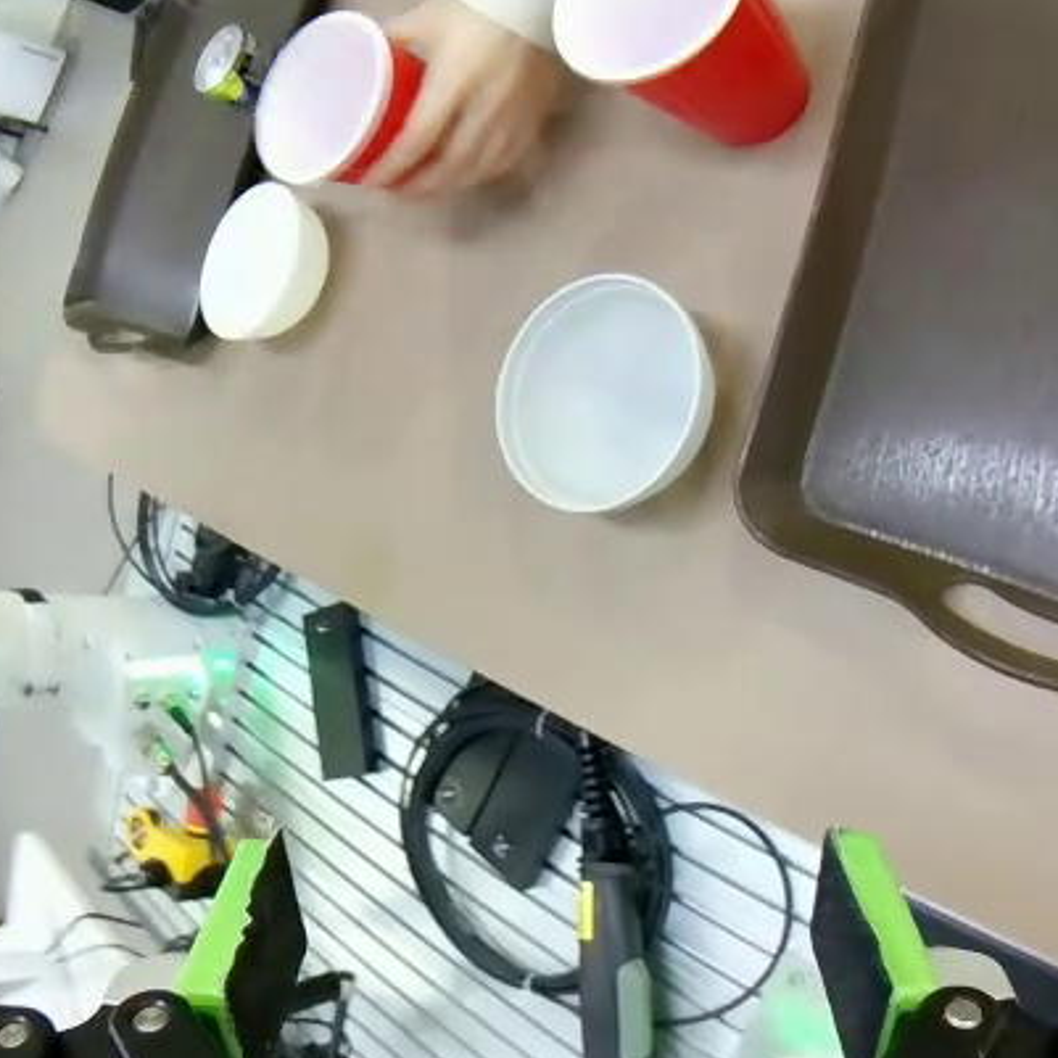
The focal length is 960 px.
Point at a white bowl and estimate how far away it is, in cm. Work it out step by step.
Pixel: (602, 394)
Opposite edges: (520, 479), (684, 315)
Apparent span = √((684 - 520)² + (479 - 315)²) = 232 px
Actual span ≈ 11.1 cm
Distance = focal length × actual span / apparent span = 960 × 11.1 / 232 = 45.9 cm
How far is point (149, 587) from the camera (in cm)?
95.6
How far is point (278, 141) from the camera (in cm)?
46.6
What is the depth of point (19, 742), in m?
2.704
